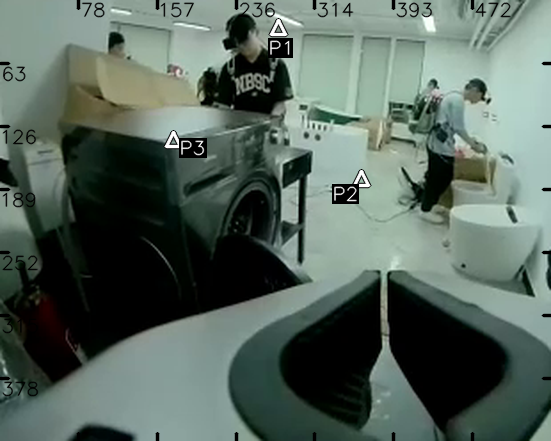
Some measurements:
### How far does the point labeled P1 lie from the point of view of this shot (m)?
4.66

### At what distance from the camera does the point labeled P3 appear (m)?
0.59

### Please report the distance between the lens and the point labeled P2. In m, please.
3.65

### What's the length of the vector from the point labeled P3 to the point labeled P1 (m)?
5.48

